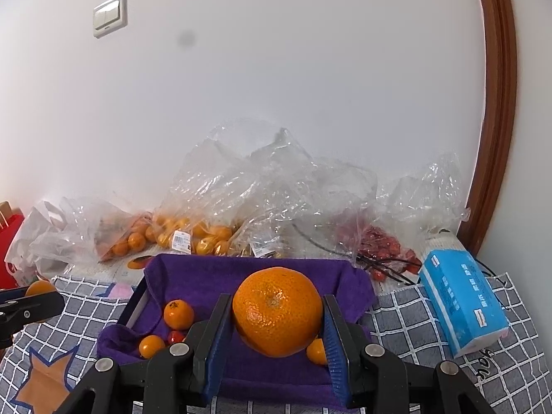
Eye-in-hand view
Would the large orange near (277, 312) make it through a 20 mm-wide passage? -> No
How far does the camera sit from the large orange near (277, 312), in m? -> Approx. 0.098 m
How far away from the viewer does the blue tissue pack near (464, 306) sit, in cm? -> Approx. 25.3 cm
